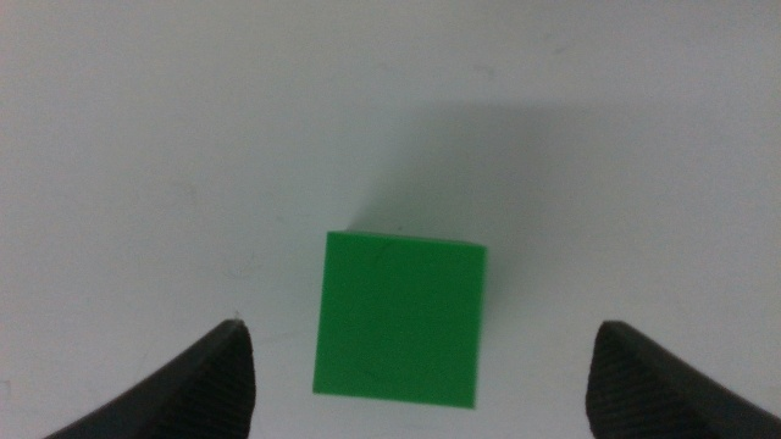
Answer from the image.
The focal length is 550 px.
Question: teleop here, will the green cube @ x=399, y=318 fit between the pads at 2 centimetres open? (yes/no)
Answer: no

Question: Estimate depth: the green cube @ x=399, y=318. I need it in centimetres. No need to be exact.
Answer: 16 centimetres

